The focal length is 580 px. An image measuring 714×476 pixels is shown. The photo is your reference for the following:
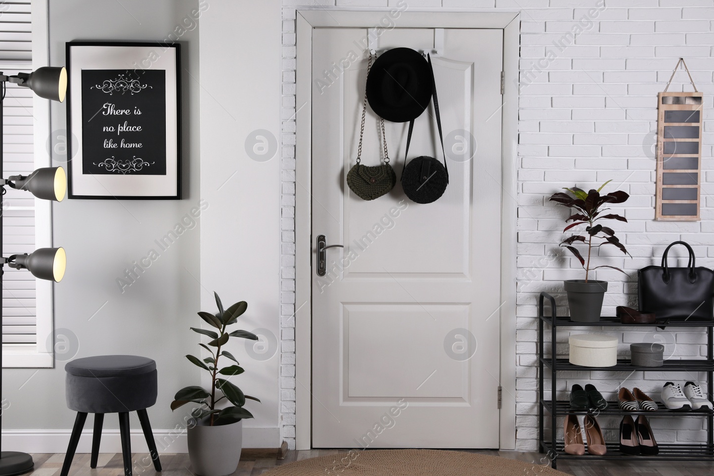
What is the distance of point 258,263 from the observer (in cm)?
278

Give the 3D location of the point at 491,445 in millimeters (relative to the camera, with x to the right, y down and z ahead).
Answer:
(679, 1047, 2894)

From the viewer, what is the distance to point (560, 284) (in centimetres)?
289

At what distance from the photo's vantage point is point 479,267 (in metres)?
2.89

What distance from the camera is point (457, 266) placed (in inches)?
114

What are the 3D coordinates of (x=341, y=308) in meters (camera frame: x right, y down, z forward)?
(-0.08, 0.36, 2.89)

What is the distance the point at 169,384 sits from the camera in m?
2.91

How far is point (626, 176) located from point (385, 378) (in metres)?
1.56

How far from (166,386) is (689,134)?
114 inches

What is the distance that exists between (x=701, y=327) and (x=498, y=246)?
1.04 metres

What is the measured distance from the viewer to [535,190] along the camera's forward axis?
9.44 feet

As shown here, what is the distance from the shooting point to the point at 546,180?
2.87 m

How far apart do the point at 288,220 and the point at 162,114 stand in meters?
0.81

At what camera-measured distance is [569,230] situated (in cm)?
288

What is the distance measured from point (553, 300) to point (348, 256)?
1.00m

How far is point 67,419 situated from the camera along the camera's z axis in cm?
290

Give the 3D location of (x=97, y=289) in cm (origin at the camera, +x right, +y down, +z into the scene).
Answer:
(-130, 26, 290)

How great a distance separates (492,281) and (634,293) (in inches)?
27.8
